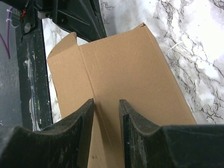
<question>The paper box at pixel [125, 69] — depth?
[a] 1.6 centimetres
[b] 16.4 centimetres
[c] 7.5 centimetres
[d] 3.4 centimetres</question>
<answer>[b]</answer>
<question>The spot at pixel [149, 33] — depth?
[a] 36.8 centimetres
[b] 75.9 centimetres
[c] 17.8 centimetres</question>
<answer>[c]</answer>
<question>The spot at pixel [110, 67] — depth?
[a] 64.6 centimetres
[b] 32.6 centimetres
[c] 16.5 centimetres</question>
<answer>[c]</answer>
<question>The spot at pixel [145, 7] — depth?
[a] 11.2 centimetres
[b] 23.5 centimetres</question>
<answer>[b]</answer>
